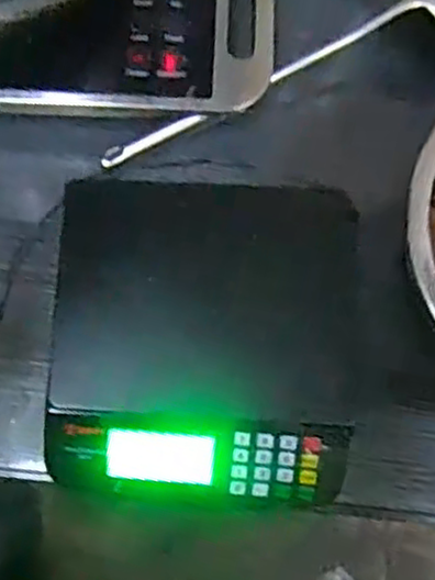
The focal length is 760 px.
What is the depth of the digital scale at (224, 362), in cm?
57.3
